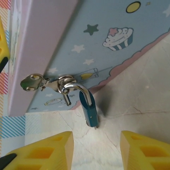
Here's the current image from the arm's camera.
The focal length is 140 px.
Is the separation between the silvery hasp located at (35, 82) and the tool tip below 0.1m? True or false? True.
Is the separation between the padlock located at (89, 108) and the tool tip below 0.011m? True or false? False.
